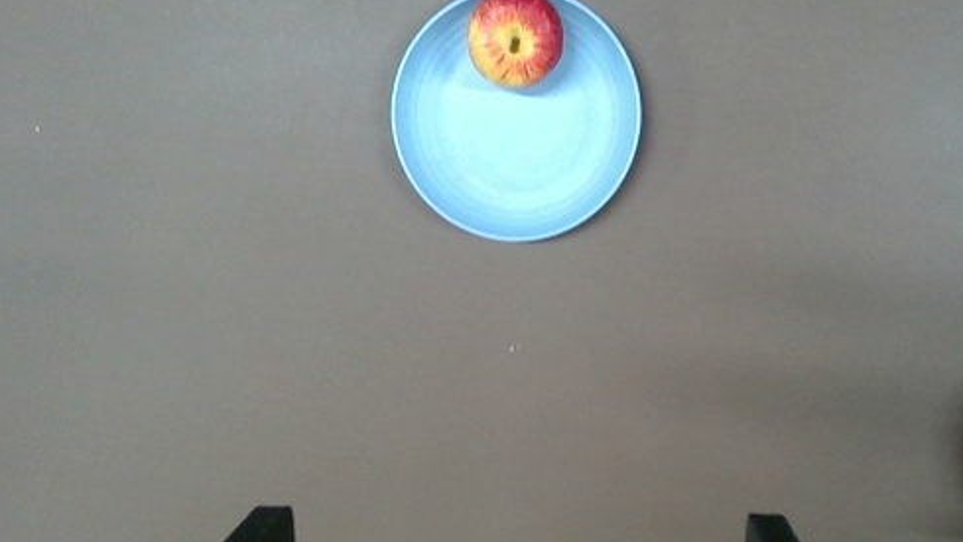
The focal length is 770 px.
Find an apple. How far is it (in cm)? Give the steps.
Location: (516, 24)
Endpoints: (469, 38), (562, 38)
Apparent size = 562 - 469 = 93 px
Actual size: about 6.9 cm
Distance = focal length * actual size / apparent size = 770 * 6.9 / 93 = 57.1 cm
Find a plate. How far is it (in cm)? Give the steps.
Location: (513, 162)
Endpoints: (392, 113), (641, 113)
Apparent size = 641 - 392 = 249 px
Actual size: about 19.9 cm
Distance = focal length * actual size / apparent size = 770 * 19.9 / 249 = 61.5 cm
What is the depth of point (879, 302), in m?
0.629
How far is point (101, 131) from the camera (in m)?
0.652
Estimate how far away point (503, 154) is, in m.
0.624
